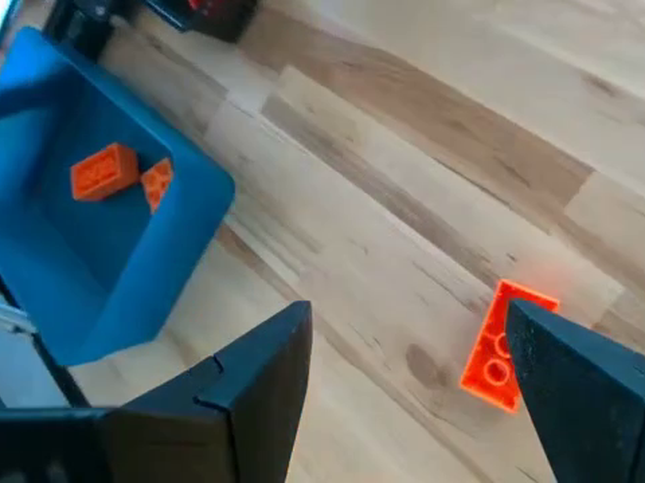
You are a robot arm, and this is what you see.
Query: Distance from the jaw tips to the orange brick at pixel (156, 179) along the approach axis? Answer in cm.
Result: Around 25.4 centimetres forward.
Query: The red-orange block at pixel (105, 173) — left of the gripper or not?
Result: Yes
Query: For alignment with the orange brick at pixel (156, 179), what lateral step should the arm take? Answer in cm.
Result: Looks like 18.7 centimetres to the left.
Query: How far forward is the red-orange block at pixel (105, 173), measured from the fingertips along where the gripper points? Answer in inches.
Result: It's 11.0 inches.
